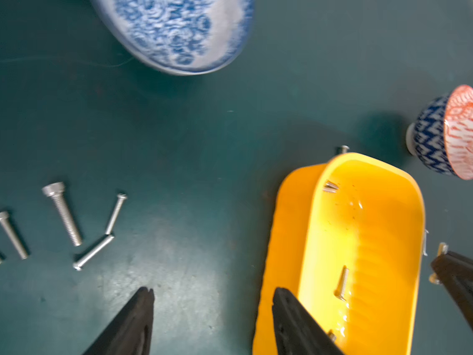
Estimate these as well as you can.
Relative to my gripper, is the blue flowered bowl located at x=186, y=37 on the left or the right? left
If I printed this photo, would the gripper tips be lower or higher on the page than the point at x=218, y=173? lower
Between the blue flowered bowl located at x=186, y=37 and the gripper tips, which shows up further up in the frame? the blue flowered bowl located at x=186, y=37
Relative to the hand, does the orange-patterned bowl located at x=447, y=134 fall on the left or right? right
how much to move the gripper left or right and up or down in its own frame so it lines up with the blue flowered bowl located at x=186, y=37 left 2.4 centimetres, up 11.1 centimetres
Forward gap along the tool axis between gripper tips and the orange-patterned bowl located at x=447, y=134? about 19.2 centimetres
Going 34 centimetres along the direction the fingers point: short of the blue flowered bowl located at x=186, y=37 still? no
